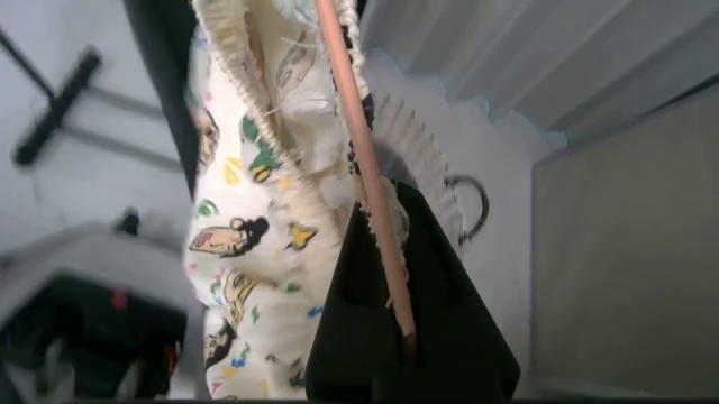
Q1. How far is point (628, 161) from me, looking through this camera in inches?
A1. 44.2

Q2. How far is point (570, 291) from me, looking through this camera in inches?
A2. 45.5

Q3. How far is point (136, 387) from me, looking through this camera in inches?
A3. 27.9

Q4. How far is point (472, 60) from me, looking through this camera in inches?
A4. 50.4

